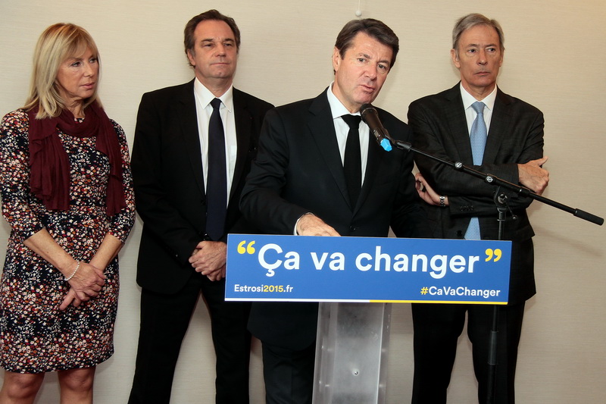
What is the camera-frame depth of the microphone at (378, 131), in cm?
194.0
